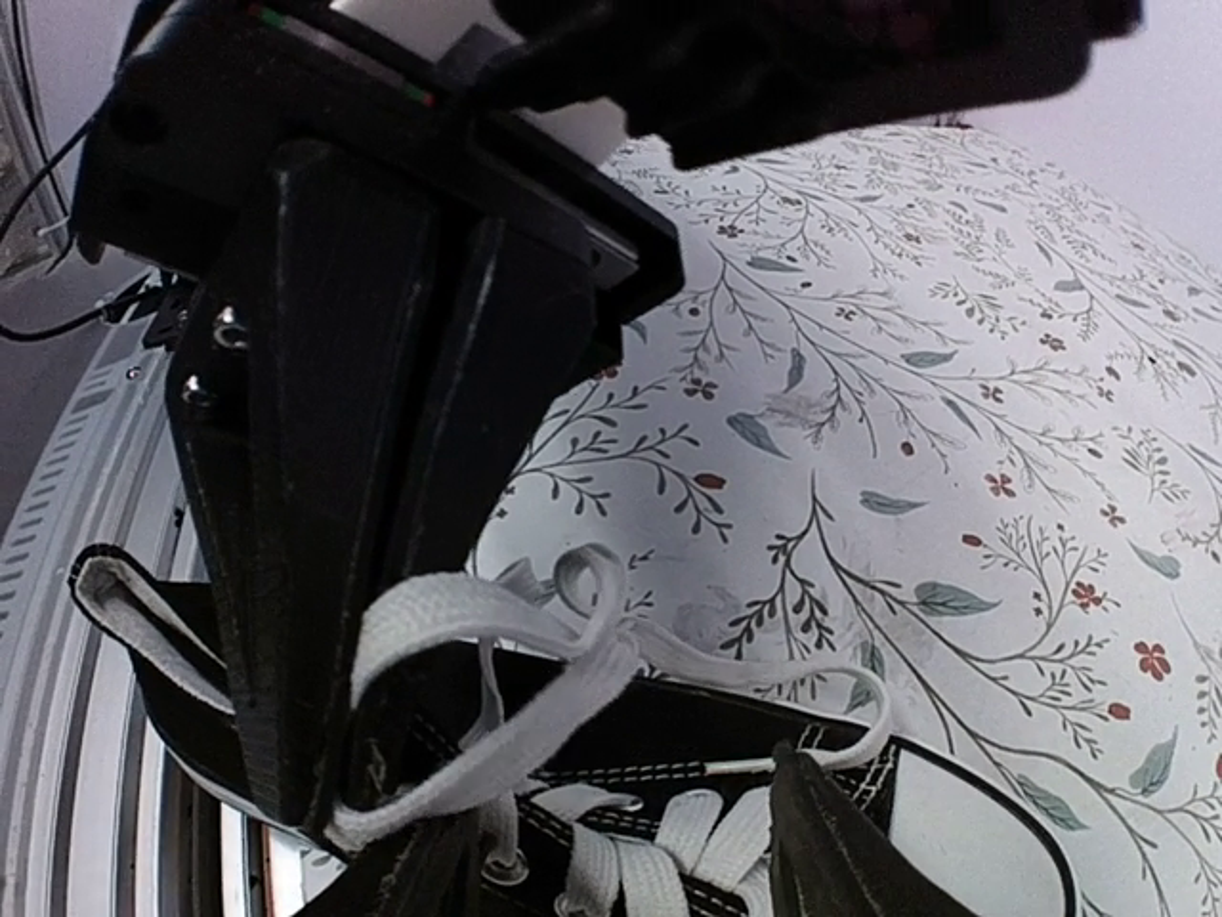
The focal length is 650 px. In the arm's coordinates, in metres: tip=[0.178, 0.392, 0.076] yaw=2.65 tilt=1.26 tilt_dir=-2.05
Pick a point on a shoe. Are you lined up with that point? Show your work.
Shoe: pixel (625, 793)
Spot straight below the gripper: (625, 818)
Gap right in the picture ≈ 0.000 m
Gap up in the picture ≈ 0.008 m
Picture right, in the arm's axes = (cos(yaw), sin(yaw)) = (cos(2.65), sin(2.65)) = (-0.882, 0.472)
Picture up, in the arm's axes = (-sin(yaw), cos(yaw)) = (-0.472, -0.882)
Move = gap right * picture right + gap up * picture up = 0.000 * (-0.882, 0.472) + 0.008 * (-0.472, -0.882) = (-0.004, -0.007) m
Goal = tip + move = (0.178, 0.392) + (-0.004, -0.007) = (0.174, 0.385) m
Distance to move = sqrt((-0.004)^2 + (-0.007)^2) = 0.008 m
Lined up (within 0.02 m)? 0.008 < 0.02, so yes
